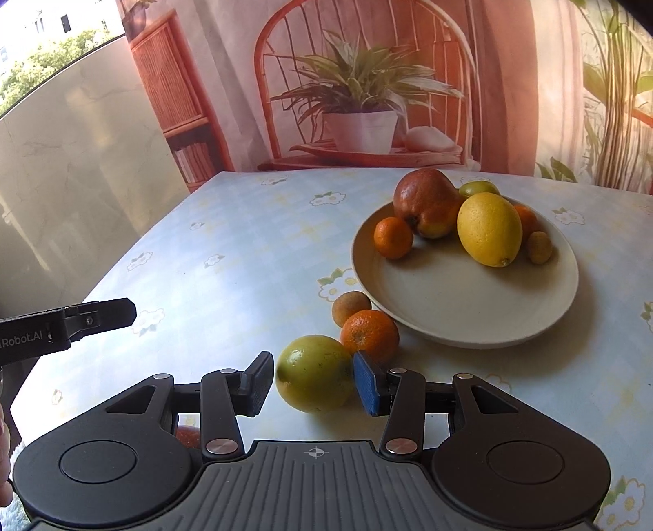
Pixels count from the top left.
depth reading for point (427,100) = 41.3cm
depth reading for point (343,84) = 44.8cm
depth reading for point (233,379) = 9.8cm
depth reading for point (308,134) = 55.6cm
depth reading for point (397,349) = 20.1cm
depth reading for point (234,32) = 42.0cm
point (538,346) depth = 16.8cm
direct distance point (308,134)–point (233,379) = 56.7cm
